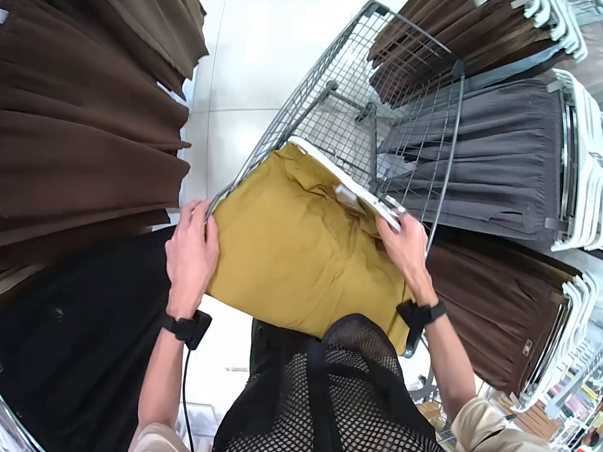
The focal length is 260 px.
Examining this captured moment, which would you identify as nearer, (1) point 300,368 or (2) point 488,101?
(1) point 300,368

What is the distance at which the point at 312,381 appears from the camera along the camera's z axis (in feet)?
1.00

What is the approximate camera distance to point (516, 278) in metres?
0.47

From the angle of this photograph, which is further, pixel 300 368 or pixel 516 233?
pixel 516 233

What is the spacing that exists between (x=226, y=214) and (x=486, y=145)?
1.994ft

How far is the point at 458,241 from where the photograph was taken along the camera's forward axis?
689 millimetres

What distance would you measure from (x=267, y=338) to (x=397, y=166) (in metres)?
0.69

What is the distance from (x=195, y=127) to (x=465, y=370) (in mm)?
1396

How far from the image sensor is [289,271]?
1.366ft

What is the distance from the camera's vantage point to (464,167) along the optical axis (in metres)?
0.58

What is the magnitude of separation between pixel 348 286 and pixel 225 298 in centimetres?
20.6

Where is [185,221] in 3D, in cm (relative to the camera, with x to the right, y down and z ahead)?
(-18.0, -0.7, 37.7)

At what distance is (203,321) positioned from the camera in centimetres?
38.3

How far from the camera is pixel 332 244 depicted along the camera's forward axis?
18.35 inches

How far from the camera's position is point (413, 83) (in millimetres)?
809

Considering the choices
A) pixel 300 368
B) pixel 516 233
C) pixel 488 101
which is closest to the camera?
pixel 300 368

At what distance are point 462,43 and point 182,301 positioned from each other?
884 mm

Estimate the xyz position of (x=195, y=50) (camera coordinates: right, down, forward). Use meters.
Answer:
(-0.393, -0.633, 0.735)

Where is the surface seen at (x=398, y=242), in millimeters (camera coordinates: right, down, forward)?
(166, 29, 427)

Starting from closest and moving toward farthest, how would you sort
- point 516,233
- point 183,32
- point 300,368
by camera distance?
1. point 300,368
2. point 516,233
3. point 183,32

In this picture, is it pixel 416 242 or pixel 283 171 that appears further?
pixel 283 171

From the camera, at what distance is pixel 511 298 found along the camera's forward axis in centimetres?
46.8

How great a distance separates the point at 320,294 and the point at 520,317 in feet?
1.65
